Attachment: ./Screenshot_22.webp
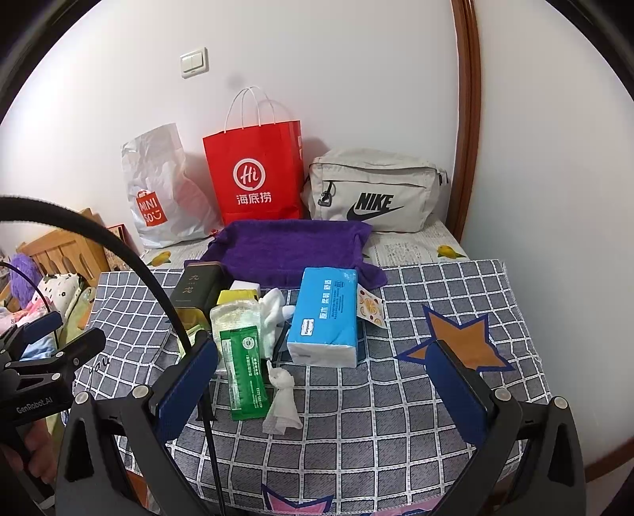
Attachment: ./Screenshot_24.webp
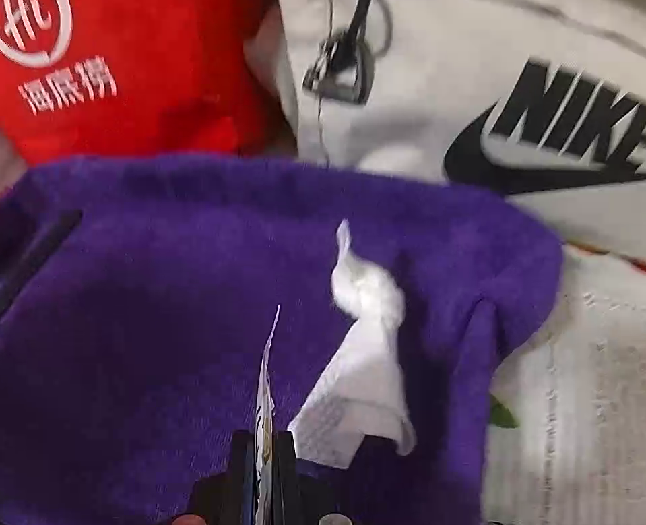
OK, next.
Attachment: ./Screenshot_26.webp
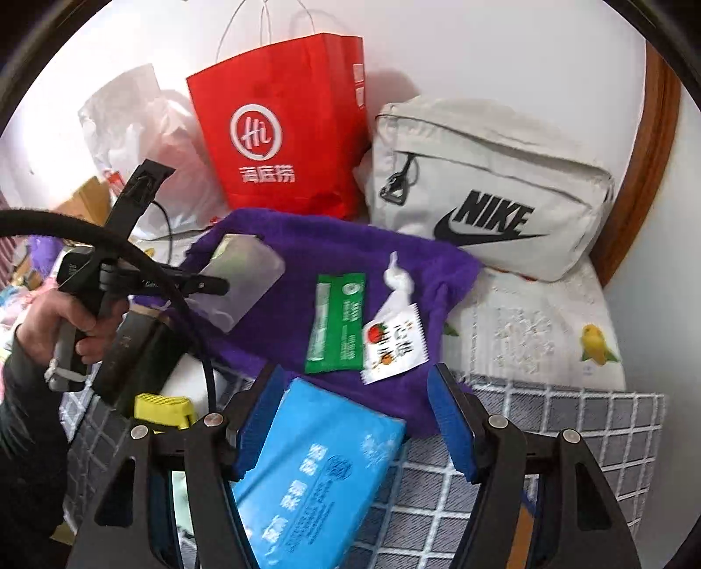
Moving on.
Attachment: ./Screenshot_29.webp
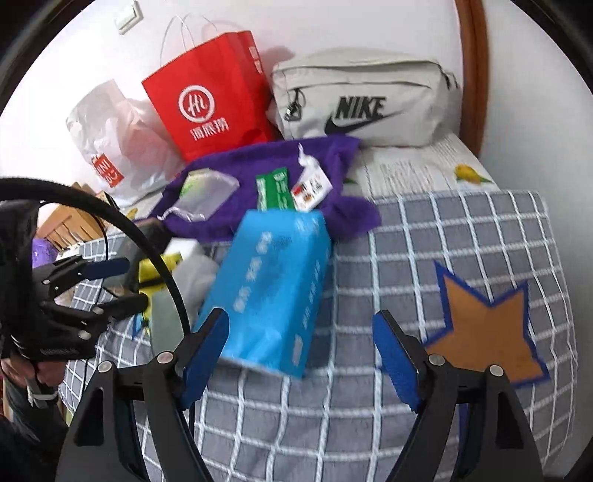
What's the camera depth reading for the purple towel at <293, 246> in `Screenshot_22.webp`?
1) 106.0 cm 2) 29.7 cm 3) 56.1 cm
3) 56.1 cm
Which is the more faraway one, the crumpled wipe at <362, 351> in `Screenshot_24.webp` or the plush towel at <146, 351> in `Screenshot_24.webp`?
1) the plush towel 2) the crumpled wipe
1) the plush towel
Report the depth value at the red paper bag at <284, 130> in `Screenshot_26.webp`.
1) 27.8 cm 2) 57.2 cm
1) 27.8 cm
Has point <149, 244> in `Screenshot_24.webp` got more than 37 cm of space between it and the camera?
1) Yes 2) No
2) No
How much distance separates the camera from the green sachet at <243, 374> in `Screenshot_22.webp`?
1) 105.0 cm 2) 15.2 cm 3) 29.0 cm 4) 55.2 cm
3) 29.0 cm
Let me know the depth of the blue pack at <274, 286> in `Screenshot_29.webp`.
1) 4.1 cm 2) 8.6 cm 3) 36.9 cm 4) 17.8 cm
4) 17.8 cm
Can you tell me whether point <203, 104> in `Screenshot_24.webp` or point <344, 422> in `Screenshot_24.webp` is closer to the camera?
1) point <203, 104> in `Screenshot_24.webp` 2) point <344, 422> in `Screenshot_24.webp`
2) point <344, 422> in `Screenshot_24.webp`
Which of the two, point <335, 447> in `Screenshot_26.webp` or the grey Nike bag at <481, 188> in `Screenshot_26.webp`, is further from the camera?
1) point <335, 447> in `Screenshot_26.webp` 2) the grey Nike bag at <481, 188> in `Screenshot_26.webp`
2) the grey Nike bag at <481, 188> in `Screenshot_26.webp`
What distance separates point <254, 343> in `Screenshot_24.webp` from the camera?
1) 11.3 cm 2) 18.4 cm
2) 18.4 cm
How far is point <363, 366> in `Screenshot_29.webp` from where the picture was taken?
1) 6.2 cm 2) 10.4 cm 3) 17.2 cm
3) 17.2 cm
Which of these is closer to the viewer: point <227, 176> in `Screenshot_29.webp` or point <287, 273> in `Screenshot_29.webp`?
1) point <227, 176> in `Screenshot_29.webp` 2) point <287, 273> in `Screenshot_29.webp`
2) point <287, 273> in `Screenshot_29.webp`
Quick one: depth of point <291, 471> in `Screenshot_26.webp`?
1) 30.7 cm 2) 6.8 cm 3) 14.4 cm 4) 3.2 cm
3) 14.4 cm
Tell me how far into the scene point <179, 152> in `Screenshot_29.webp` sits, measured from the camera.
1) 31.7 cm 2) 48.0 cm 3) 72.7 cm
2) 48.0 cm
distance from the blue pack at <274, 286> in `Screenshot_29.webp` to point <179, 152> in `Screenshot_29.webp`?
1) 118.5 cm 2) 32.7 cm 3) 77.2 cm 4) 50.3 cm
4) 50.3 cm
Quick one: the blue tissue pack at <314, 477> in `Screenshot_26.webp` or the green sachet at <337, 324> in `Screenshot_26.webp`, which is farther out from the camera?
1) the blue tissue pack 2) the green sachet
2) the green sachet
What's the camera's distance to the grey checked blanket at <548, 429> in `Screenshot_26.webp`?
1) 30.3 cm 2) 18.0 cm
2) 18.0 cm
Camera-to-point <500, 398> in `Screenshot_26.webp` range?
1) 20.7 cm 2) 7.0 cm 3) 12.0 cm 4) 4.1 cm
1) 20.7 cm
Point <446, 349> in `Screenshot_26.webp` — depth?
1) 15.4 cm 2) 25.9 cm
2) 25.9 cm
